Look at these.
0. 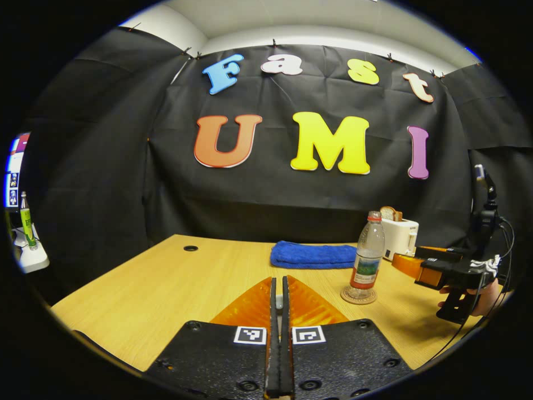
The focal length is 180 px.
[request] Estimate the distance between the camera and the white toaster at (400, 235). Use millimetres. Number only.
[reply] 456
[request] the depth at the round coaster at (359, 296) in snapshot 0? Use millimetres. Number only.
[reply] 287
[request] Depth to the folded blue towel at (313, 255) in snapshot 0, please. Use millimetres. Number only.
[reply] 504
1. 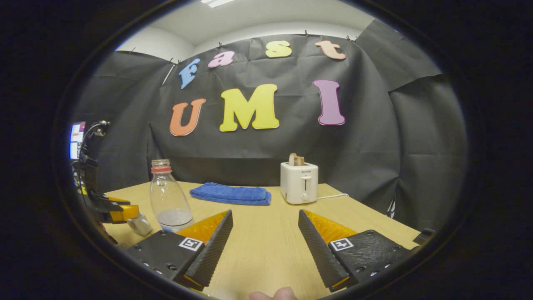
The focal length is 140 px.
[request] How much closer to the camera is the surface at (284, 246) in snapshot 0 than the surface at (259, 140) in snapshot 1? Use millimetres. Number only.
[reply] 107
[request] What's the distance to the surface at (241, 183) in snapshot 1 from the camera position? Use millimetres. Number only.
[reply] 711
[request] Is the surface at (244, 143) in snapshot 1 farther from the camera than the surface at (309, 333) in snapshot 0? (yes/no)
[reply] yes
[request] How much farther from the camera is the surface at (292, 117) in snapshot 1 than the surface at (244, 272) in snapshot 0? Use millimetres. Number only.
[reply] 224
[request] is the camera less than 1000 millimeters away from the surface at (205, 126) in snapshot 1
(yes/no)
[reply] yes
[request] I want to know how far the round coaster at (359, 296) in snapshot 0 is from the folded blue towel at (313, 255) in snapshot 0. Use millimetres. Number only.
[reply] 226
